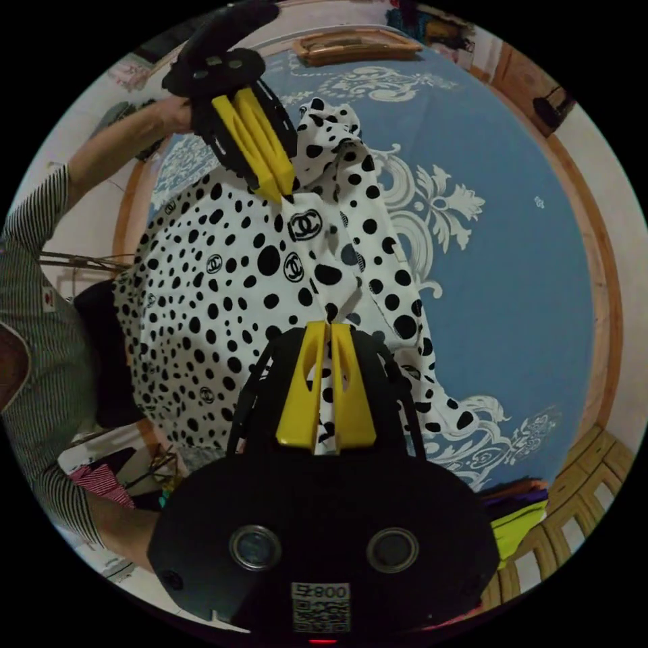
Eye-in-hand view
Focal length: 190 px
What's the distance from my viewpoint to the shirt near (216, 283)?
272 millimetres
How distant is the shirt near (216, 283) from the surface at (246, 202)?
139 millimetres
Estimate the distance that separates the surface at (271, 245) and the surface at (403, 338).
218 millimetres
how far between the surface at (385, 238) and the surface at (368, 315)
101 millimetres
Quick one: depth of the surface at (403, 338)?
221 millimetres
